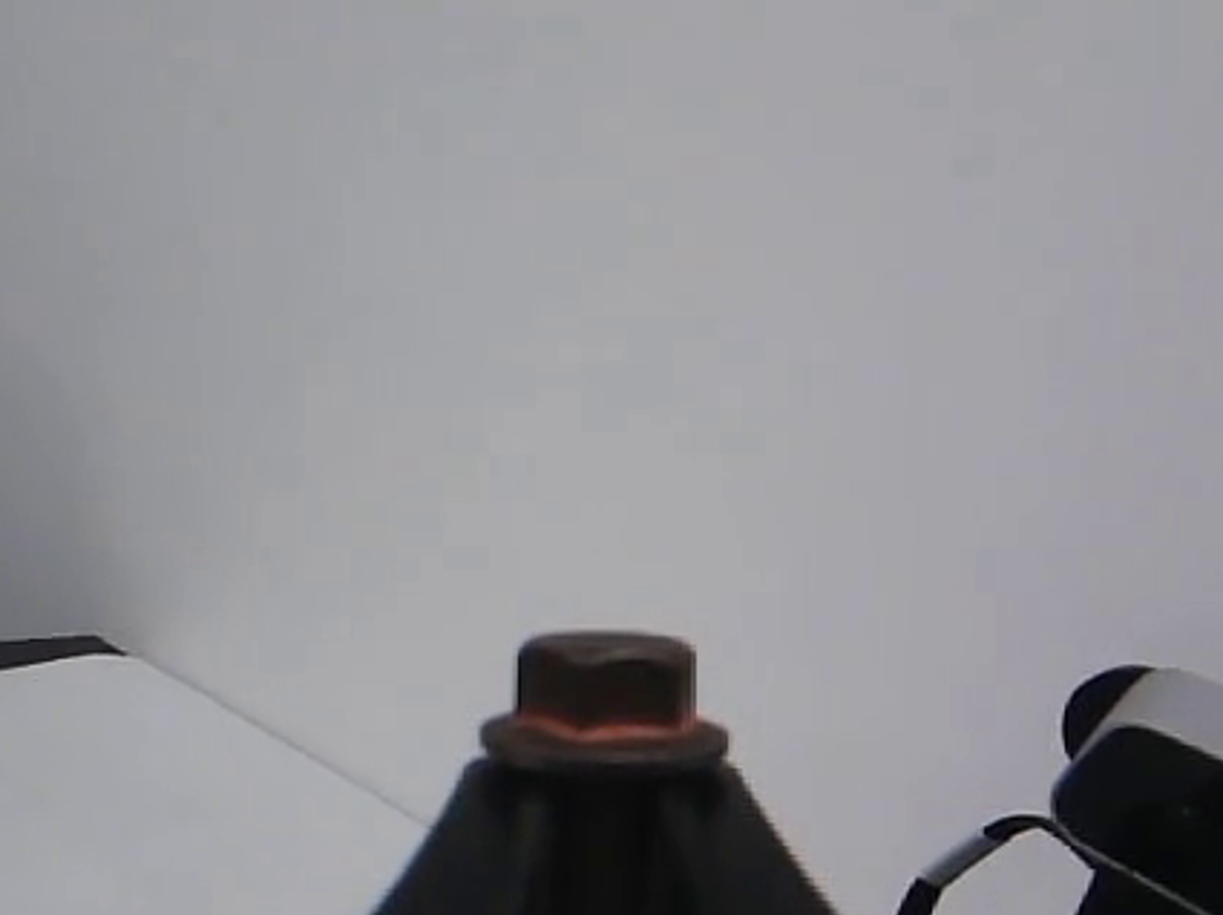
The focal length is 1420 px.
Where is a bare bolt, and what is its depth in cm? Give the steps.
Location: (602, 689)
Endpoints: (519, 687), (692, 687)
Size in the image = 692 - 519 = 173 px
Real size: about 1.4 cm
Distance from the camera = focal length * real size / size in the image = 1420 * 1.4 / 173 = 11.5 cm
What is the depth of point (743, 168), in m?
0.70
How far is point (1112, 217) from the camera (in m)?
0.62
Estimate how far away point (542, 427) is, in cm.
76.7
